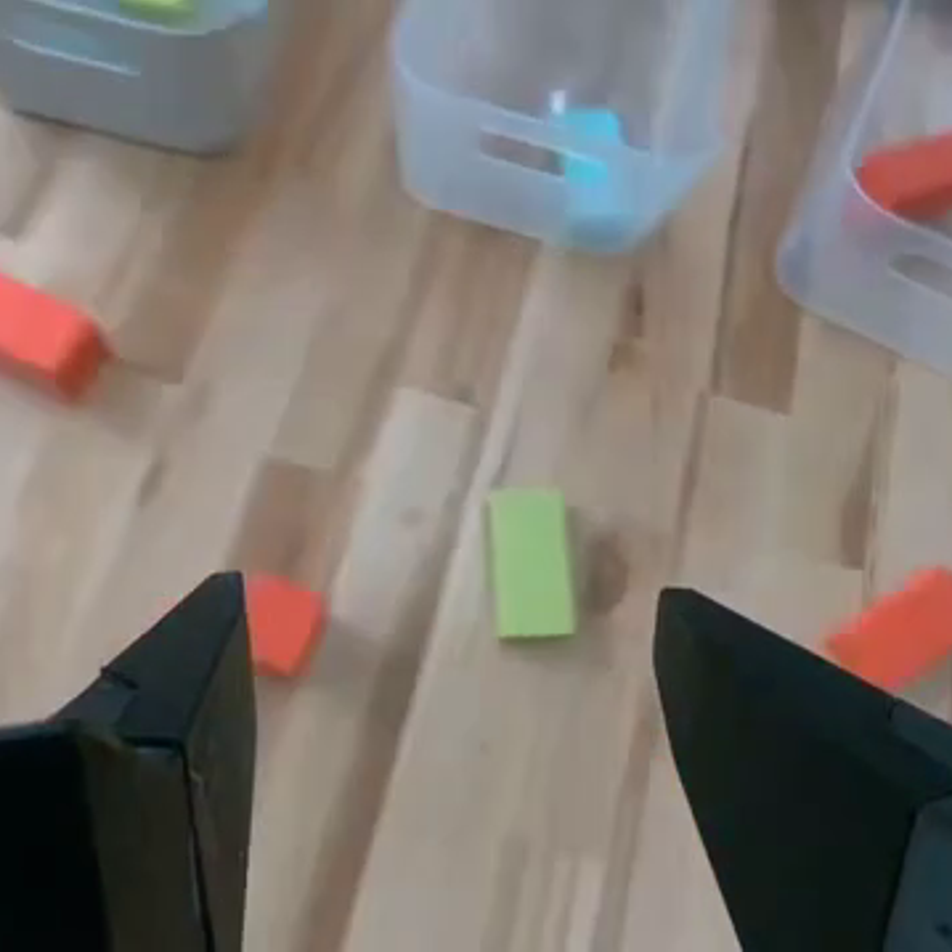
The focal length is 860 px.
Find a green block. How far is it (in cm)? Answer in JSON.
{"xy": [529, 510], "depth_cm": 35.4}
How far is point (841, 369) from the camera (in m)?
0.411
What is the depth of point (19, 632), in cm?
32.9
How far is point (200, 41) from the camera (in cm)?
33.5
